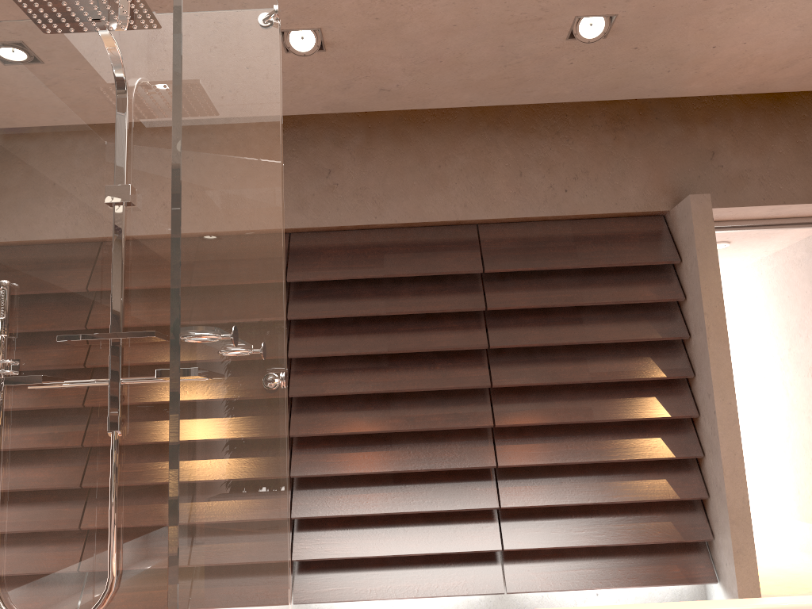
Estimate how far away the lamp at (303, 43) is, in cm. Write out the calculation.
Edges: (282, 43), (323, 41)
Physical size ≈ 16.2 cm
Size in the image = √((323 - 282)² + (43 - 41)²) = 41 px
Focal length ≈ 700 px
Distance from the camera = focal length · physical size / size in the image = 700 · 16.2 / 41 = 276.6 cm
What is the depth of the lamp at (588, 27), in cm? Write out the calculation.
Edges: (566, 39), (617, 15)
Physical size ≈ 22.1 cm
Size in the image = √((617 - 566)² + (39 - 15)²) = 56 px
Distance from the camera = focal length · physical size / size in the image = 700 · 22.1 / 56 = 276.3 cm
